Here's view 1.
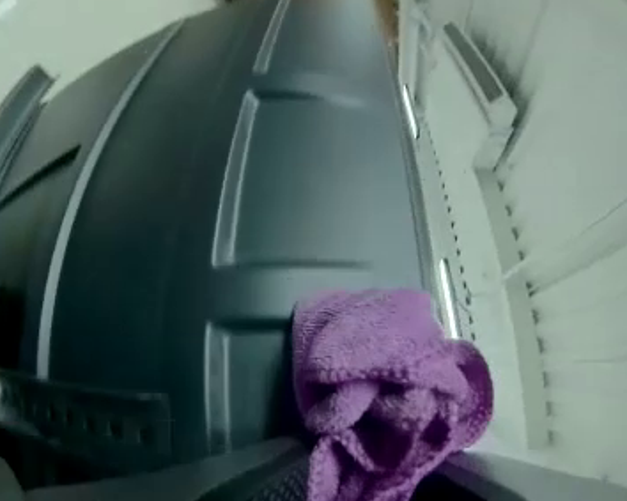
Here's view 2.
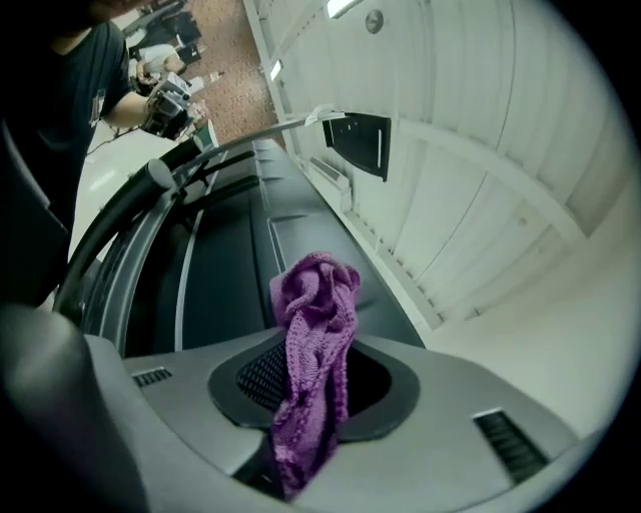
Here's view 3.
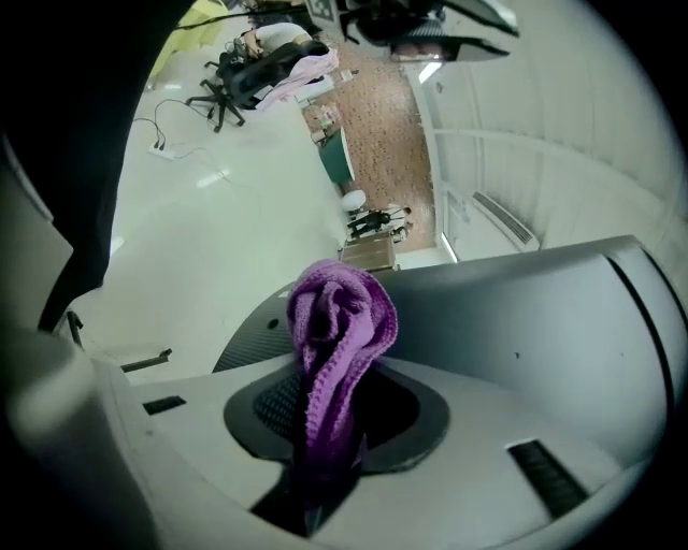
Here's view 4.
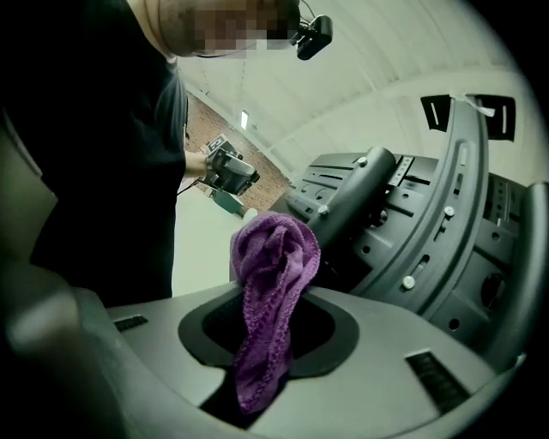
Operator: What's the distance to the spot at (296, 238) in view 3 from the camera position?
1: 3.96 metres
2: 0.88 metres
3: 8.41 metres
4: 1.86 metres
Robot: 4: 1.86 metres
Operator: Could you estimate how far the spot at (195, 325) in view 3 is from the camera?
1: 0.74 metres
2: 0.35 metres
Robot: 1: 0.74 metres
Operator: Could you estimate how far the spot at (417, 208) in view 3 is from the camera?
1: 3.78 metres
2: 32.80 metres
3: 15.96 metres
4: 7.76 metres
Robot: 1: 3.78 metres
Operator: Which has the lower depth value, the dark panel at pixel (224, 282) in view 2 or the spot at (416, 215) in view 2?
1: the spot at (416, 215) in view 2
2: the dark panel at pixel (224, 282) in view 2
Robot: 2: the dark panel at pixel (224, 282) in view 2
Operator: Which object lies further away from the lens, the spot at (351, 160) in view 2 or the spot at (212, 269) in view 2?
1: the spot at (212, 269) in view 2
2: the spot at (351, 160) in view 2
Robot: 2: the spot at (351, 160) in view 2
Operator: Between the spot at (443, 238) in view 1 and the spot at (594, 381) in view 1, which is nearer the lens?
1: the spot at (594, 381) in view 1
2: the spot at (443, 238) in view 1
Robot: 1: the spot at (594, 381) in view 1
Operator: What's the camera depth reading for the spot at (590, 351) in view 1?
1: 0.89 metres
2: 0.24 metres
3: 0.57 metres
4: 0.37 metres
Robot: 1: 0.89 metres
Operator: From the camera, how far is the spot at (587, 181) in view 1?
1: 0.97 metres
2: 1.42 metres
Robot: 1: 0.97 metres
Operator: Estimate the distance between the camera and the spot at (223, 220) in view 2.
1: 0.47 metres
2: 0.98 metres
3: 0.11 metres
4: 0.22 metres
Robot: 4: 0.22 metres
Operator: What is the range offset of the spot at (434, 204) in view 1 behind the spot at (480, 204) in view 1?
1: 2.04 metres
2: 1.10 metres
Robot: 2: 1.10 metres
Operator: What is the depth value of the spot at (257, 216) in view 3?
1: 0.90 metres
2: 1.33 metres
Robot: 2: 1.33 metres
